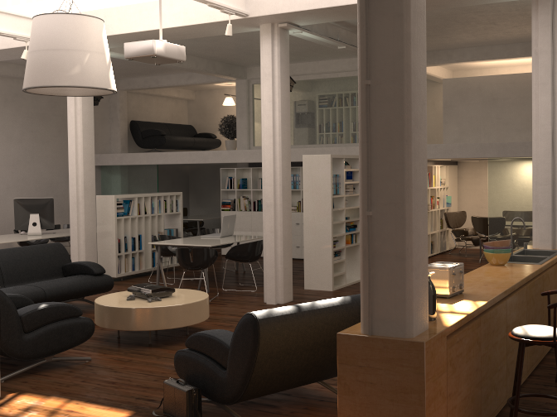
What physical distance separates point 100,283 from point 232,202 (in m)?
8.23

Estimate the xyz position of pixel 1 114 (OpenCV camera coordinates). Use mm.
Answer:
(-7365, -2509, 19909)

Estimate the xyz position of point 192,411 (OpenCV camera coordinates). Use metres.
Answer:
(-0.81, 1.93, 7.07)

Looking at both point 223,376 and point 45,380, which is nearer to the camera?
point 223,376

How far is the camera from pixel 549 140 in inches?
418

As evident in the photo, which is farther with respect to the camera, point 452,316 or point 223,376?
point 223,376

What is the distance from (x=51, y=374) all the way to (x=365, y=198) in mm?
5286

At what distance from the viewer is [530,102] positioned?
17.4 m

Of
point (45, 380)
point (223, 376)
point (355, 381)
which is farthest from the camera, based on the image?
point (45, 380)

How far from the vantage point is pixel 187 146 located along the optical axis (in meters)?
24.3

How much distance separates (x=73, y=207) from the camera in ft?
51.0

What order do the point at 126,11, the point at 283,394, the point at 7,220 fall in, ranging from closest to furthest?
the point at 283,394
the point at 126,11
the point at 7,220

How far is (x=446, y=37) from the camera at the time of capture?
1620cm

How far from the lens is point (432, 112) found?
2215 centimetres

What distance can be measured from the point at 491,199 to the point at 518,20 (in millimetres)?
4437

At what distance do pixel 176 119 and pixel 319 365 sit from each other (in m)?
20.1

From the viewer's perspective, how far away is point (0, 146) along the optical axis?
19.9 meters

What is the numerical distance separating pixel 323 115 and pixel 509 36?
18.2 feet

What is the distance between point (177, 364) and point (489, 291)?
3.20 meters

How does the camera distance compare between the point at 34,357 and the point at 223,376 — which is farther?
the point at 34,357

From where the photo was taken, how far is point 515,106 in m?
17.6

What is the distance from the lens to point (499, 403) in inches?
276

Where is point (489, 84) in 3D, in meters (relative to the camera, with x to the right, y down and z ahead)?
(5.22, -3.07, 17.90)
